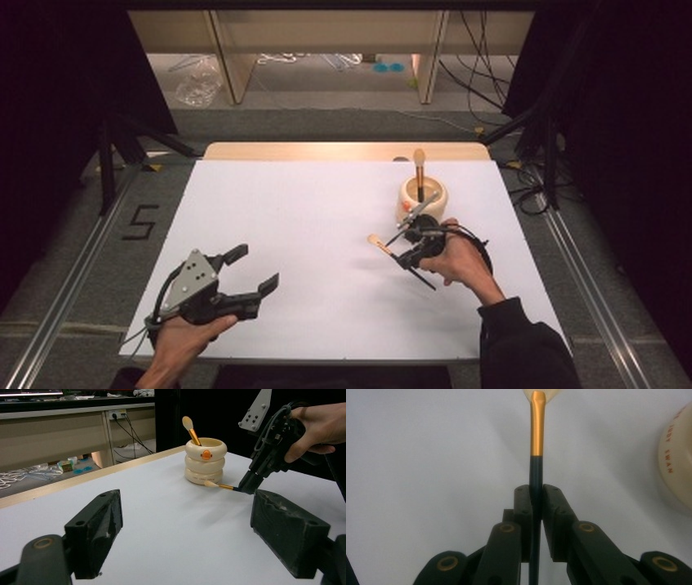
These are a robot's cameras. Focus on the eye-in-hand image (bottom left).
Q: How wide is the holder at pixel (206, 462) from the gripper's point of view? Report lengths in centimeters.
A: 9.7
Q: Along the viewing direction, how far away is the holder at pixel (206, 462)? Report lengths in centimeters.
A: 41.0
